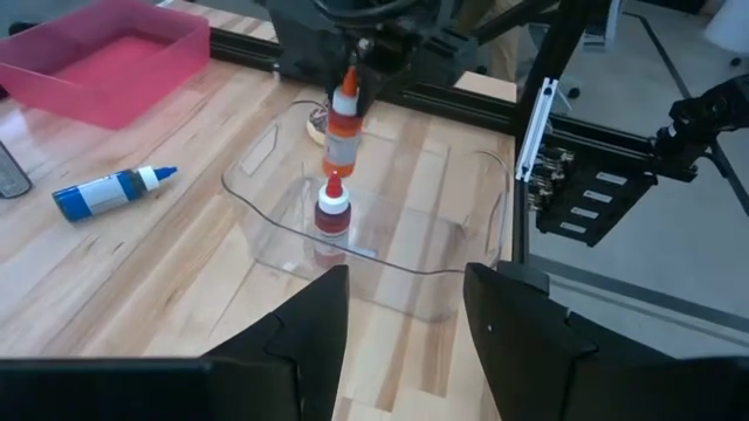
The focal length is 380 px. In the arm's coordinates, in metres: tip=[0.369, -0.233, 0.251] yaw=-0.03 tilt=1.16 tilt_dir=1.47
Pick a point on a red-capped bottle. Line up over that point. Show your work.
Red-capped bottle: at (332, 211)
Going straight down, the gripper lands: below the image
Gap right in the image ~ -0.028 m
Gap up in the image ~ 0.183 m
Image right, in the arm's axes = (cos(yaw), sin(yaw)) = (cos(-0.03), sin(-0.03)) = (1.000, -0.030)
Image up, in the arm's axes = (-sin(yaw), cos(yaw)) = (0.030, 1.000)
Move = gap right * image right + gap up * image up = -0.028 * (1.000, -0.030) + 0.183 * (0.030, 1.000) = (-0.023, 0.184) m
Target = tip + move = (0.369, -0.233) + (-0.023, 0.184) = (0.346, -0.049) m
Distance to move = sqrt((-0.023)**2 + 0.184**2) = 0.185 m
Lined up before the move (within 0.02 m)? 0.185 >= 0.02, so no
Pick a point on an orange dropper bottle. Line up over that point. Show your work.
Orange dropper bottle: at (341, 126)
Going straight down, the gripper lands: below the image
Gap right in the image ~ -0.029 m
Gap up in the image ~ 0.244 m
Image right, in the arm's axes = (cos(yaw), sin(yaw)) = (cos(-0.03), sin(-0.03)) = (1.000, -0.030)
Image up, in the arm's axes = (-sin(yaw), cos(yaw)) = (0.030, 1.000)
Move = gap right * image right + gap up * image up = -0.029 * (1.000, -0.030) + 0.244 * (0.030, 1.000) = (-0.022, 0.245) m
Target = tip + move = (0.369, -0.233) + (-0.022, 0.245) = (0.347, 0.012) m
Distance to move = sqrt((-0.022)**2 + 0.245**2) = 0.246 m
Lined up before the move (within 0.02 m)? 0.246 >= 0.02, so no
